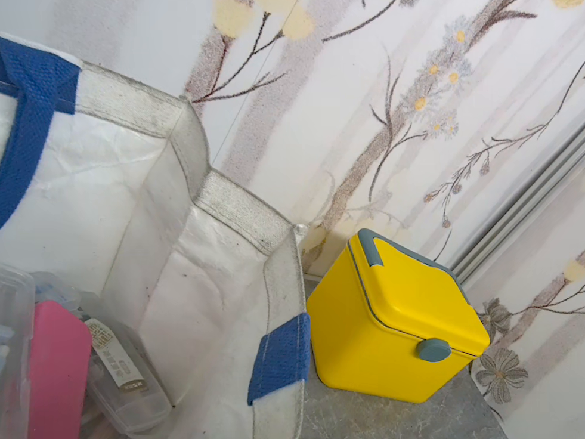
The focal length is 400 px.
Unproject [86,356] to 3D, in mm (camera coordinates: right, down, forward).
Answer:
(-144, 94, 316)

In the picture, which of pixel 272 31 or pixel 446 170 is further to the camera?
pixel 446 170

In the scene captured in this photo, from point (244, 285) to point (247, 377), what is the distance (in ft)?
0.262

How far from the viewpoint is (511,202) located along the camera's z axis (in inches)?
30.47

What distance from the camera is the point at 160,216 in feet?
1.023

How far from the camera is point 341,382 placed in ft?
1.623

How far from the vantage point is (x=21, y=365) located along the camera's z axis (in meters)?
0.268

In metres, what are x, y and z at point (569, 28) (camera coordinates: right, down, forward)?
(0.428, -0.278, 0.570)

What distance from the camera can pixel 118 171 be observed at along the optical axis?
0.312 meters

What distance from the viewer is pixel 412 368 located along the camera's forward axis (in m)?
0.499

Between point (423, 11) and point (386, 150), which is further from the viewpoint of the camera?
point (386, 150)

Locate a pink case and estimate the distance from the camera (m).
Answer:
(35, 423), 0.259 m

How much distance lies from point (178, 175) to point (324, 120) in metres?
0.296

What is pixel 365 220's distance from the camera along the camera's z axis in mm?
684

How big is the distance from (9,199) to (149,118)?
0.320ft

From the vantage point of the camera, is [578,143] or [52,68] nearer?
[52,68]

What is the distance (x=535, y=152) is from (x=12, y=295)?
793mm

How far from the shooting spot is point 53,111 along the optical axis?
0.882 feet
